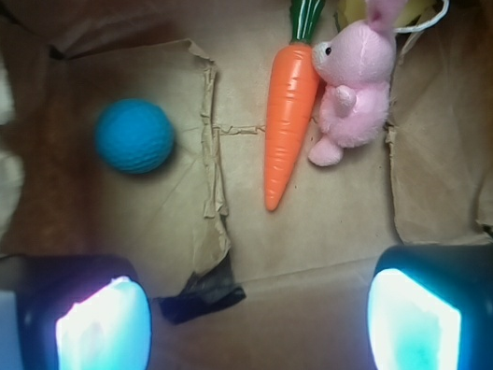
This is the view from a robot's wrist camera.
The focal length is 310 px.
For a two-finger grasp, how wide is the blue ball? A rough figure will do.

Around 4 centimeters, I'd say.

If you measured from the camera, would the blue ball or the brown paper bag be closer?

The blue ball is closer to the camera.

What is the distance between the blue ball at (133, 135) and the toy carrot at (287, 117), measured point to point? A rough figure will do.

Just about 8 centimeters.

